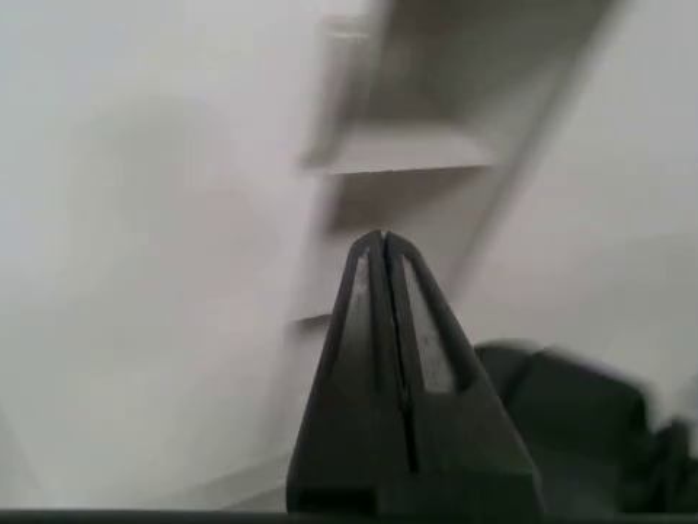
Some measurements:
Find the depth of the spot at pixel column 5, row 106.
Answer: 22.9 cm
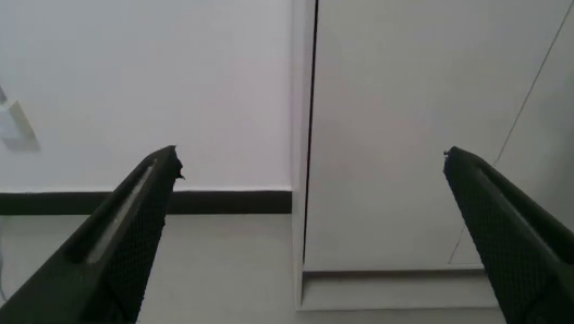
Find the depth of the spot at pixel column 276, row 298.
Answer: 70.9 cm
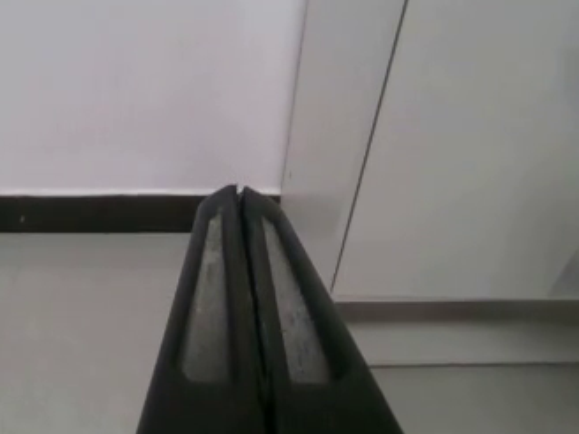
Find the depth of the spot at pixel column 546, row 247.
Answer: 68.8 cm
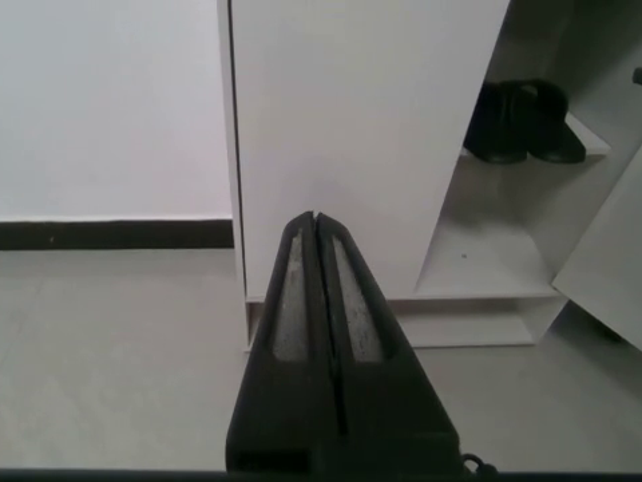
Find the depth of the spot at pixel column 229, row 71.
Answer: 41.4 cm
